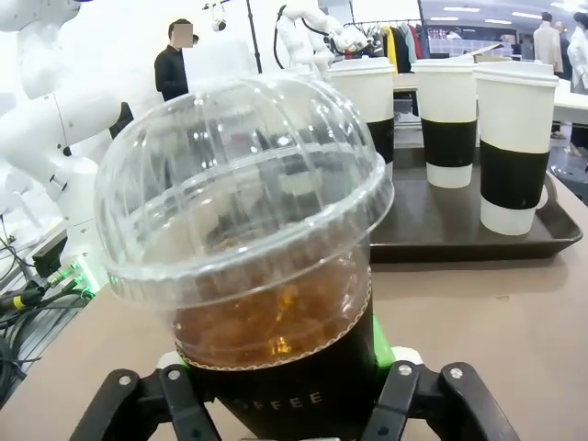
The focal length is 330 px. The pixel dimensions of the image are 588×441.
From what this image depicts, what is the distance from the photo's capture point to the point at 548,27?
2978 mm

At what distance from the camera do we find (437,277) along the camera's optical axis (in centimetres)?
27.2

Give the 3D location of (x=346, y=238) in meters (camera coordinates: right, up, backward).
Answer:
(0.013, -0.002, -0.080)

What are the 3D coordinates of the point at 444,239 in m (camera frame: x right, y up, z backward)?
(0.153, -0.011, -0.318)

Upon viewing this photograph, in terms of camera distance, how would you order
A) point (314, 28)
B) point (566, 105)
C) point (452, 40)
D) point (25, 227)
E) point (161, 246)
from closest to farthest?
point (161, 246) → point (25, 227) → point (566, 105) → point (314, 28) → point (452, 40)

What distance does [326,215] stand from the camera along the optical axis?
7.7 centimetres

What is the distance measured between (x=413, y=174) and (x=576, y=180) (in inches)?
70.42

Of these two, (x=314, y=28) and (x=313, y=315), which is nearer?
(x=313, y=315)

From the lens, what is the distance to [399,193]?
16.79 inches

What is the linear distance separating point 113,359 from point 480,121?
396 millimetres

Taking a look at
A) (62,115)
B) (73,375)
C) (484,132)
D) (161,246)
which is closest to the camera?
(161,246)

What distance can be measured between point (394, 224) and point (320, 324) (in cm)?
29.4

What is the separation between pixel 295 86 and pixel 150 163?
0.150ft

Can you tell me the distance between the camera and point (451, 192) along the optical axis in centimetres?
40.1

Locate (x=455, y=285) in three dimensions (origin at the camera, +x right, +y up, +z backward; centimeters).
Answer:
(13.6, -4.8, -25.9)

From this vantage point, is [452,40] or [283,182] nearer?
[283,182]

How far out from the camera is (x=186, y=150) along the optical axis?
0.263 feet

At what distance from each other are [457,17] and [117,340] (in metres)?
5.473

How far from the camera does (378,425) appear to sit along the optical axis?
0.074 meters

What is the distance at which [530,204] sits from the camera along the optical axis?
0.270 m

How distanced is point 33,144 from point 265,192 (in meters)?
0.568

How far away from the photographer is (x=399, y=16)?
353.0 centimetres

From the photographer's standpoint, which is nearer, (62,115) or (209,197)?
(209,197)
